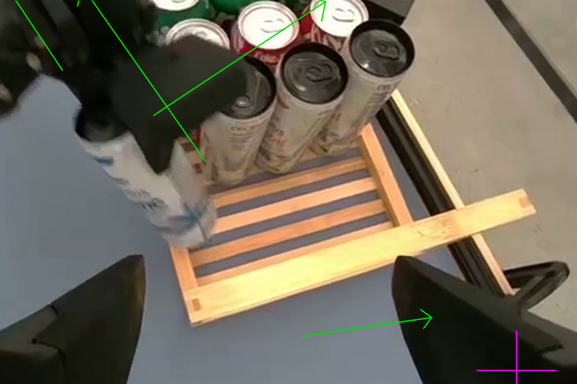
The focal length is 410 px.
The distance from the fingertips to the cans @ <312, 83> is 9.4 inches.
